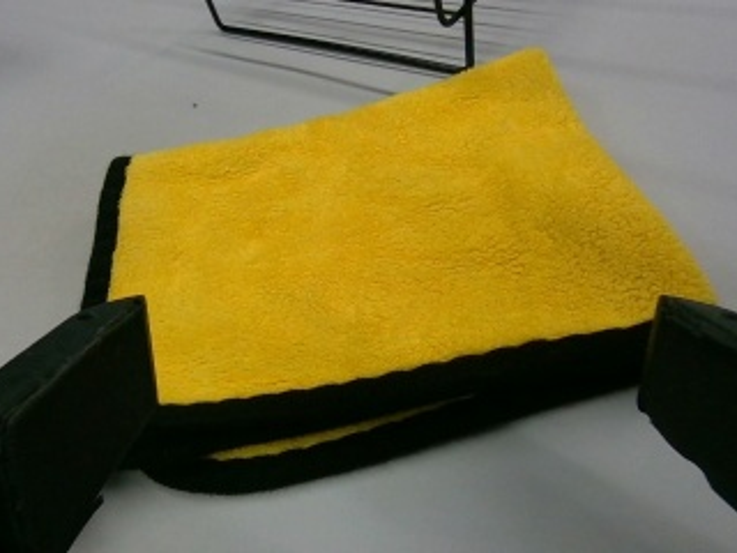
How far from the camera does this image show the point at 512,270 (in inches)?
6.68

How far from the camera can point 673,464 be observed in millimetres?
130

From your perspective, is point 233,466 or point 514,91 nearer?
point 233,466

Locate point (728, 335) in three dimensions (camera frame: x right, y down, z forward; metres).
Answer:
(0.051, 0.008, 0.073)

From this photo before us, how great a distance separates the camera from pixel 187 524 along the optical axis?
141mm

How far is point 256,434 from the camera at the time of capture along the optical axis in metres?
0.151

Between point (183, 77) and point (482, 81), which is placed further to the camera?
point (183, 77)

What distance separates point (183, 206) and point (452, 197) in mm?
116

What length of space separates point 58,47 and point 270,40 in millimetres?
203

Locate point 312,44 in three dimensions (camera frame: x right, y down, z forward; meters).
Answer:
(-0.035, -0.144, 0.309)

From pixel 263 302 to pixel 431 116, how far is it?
0.117 meters

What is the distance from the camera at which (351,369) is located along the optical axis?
0.156 m

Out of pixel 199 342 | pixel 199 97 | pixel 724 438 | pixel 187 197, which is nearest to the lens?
pixel 724 438

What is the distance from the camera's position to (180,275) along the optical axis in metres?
0.192

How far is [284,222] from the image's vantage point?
20.1cm

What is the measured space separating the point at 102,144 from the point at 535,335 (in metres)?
0.262

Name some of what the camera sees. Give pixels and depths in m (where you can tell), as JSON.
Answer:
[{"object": "wire rack", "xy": [346, 35]}, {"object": "cloth", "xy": [381, 231], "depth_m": 0.189}]

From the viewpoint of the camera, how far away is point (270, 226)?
0.657 feet
